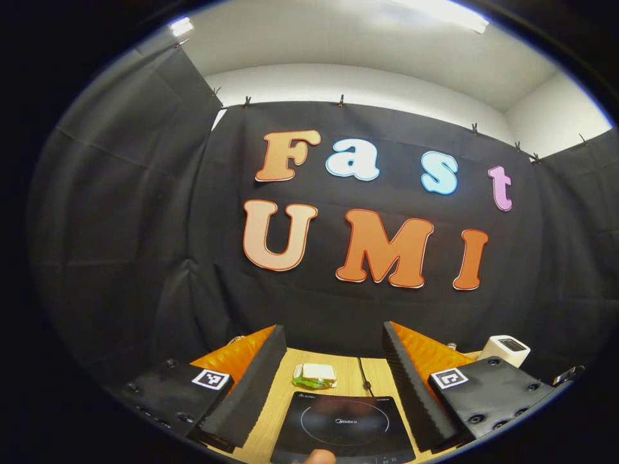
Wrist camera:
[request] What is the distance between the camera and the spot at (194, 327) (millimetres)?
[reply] Estimated at 728 mm.
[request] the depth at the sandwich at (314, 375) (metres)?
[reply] Approximately 0.489 m.
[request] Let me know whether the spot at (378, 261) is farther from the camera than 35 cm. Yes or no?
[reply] yes
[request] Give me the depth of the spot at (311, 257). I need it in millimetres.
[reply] Roughly 773 mm from the viewpoint.
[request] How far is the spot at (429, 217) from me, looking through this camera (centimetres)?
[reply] 71.1 cm from the camera.
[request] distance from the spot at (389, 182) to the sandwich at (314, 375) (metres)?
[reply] Around 0.836 m, point to point.
